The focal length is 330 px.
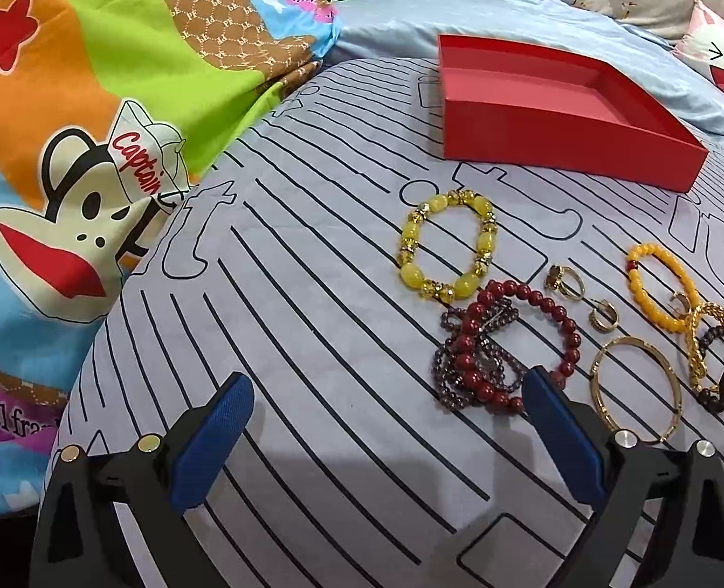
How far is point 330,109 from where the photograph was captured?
0.295 meters

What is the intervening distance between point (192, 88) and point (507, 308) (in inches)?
14.37

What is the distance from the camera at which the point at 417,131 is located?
255 mm

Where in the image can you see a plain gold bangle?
(635, 388)

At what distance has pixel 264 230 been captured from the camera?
202mm

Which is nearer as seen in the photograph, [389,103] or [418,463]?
[418,463]

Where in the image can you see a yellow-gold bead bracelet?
[447,246]

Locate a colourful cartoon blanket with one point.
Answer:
(88, 113)

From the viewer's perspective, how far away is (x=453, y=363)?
13.7cm

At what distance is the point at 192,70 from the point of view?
285mm

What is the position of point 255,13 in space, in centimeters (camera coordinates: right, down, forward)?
(-17.0, -41.4, 34.4)

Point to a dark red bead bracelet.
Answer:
[514, 351]

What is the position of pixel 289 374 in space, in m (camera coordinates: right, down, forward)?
(-0.034, 0.037, 0.148)

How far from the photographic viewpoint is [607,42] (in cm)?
42.3

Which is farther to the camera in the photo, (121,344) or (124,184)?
(124,184)

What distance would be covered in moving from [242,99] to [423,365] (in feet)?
1.135

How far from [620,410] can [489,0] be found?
1.140 metres

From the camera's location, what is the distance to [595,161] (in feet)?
0.625

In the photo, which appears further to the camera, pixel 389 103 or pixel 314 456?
pixel 389 103

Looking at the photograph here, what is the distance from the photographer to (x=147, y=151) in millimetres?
235

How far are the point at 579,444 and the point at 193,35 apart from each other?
0.503 metres

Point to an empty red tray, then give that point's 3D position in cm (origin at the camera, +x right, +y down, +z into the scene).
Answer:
[568,138], at (14.5, -10.9, 18.2)
